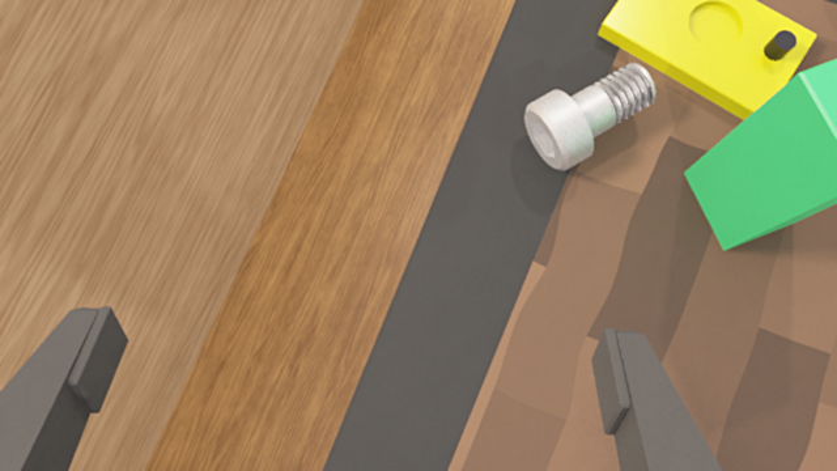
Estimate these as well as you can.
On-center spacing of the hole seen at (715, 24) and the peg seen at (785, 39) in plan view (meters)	0.027
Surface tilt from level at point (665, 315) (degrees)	0
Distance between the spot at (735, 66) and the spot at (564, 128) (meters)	0.090
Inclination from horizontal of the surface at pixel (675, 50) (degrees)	0
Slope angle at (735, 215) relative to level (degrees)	90
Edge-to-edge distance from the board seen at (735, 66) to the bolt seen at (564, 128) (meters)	0.016
